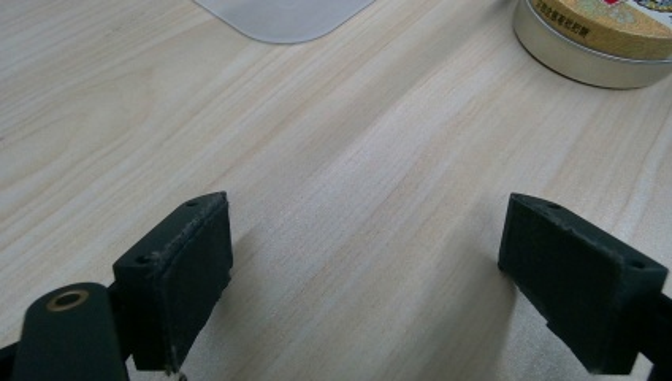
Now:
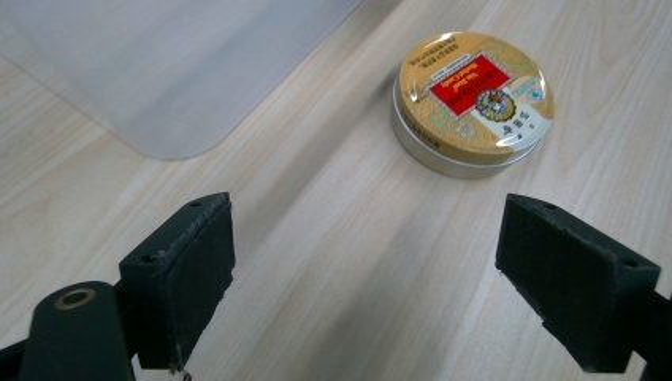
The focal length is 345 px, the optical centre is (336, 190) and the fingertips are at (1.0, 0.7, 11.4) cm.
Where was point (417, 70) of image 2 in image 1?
out of view
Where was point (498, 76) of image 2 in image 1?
out of view
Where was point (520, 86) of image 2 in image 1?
out of view
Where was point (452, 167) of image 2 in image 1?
[598, 65]
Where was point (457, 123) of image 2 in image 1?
[610, 9]
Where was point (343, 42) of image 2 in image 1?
out of view
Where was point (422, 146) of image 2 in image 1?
[562, 39]
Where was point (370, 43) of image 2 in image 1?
out of view
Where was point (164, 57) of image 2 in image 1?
out of view
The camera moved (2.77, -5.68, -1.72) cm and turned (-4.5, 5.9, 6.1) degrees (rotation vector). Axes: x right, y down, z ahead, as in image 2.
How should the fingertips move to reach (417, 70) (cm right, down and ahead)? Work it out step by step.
In image 1: out of view, so can't triangulate
Depth ≈ 15.6 cm
Right of the camera = (x - centre x) × depth / focal length = (417 - 336) × 15.6 / 345 = 3.7 cm
Down from the camera = (y - centre y) × depth / focal length = (70 - 190) × 15.6 / 345 = -5.4 cm
Offset = (right, down, depth) - fingertips = (3.7, -5.4, 15.6) - (1.0, 0.7, 11.4) = (2.7, -6.1, 4.2) cm
Is that point where the fingertips would close? no
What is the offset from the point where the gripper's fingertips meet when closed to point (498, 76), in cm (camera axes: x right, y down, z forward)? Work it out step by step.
In image 1: out of view, so can't triangulate
Depth ≈ 15.7 cm
Right of the camera = (x - centre x) × depth / focal length = (498 - 336) × 15.7 / 345 = 7.4 cm
Down from the camera = (y - centre y) × depth / focal length = (76 - 190) × 15.7 / 345 = -5.2 cm
Offset = (right, down, depth) - fingertips = (7.4, -5.2, 15.7) - (1.0, 0.7, 11.4) = (6.4, -5.9, 4.3) cm
Is that point where the fingertips would close? no
